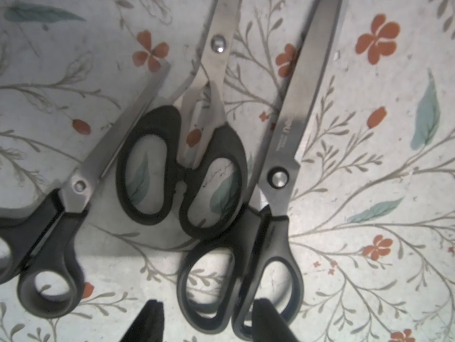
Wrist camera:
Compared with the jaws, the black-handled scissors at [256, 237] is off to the right.
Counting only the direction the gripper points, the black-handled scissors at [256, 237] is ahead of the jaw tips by 22mm.
